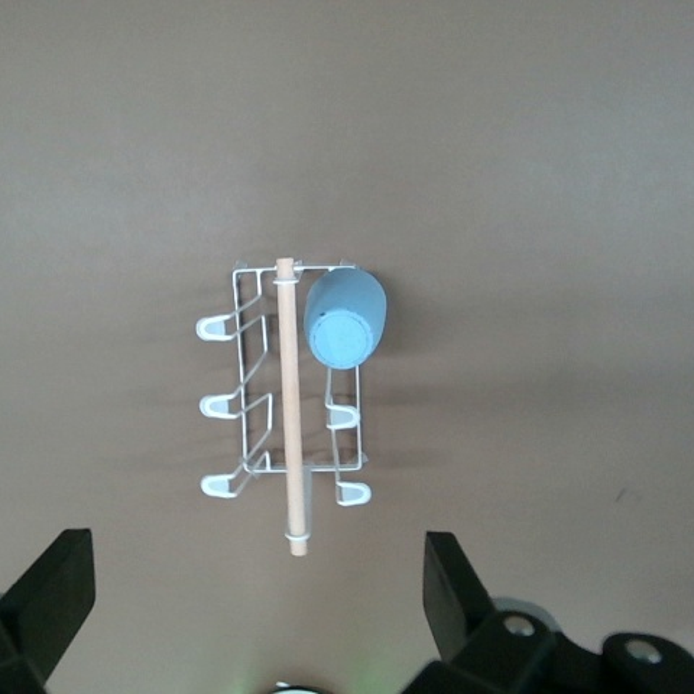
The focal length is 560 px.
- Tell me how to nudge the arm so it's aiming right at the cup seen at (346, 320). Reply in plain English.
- Jog 52 mm right and 63 mm up.
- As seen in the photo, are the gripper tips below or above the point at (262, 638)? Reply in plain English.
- In the photo, the gripper tips are above the point at (262, 638).
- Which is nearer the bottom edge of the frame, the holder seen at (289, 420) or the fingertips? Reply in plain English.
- The fingertips are nearer the bottom of the frame than the holder seen at (289, 420).
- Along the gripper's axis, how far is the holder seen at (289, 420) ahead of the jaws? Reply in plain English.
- About 292 mm, forward only.
